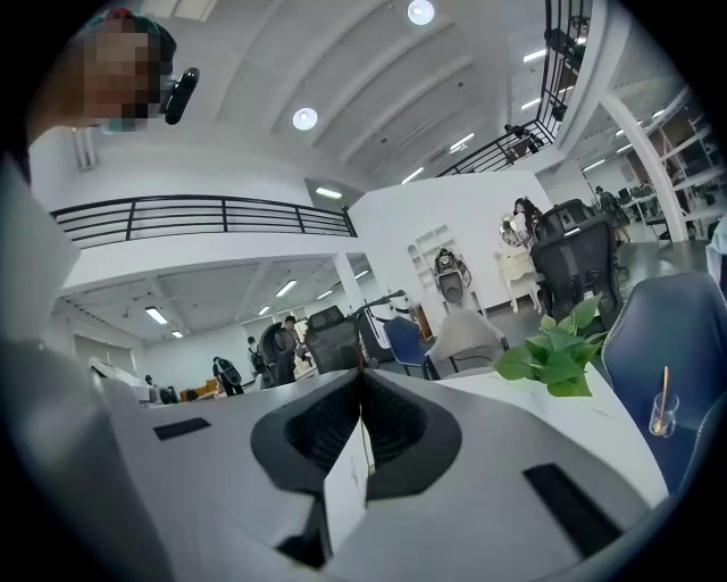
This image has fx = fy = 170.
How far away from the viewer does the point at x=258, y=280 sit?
The depth is 11.0 feet.
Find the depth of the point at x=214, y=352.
Its depth is about 15.7 feet.
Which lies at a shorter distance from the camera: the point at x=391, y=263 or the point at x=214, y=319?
That would be the point at x=391, y=263.
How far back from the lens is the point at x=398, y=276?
12.0 feet.
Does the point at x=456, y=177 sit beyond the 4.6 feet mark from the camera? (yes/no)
yes
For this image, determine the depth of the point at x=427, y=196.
That's 10.0 feet.
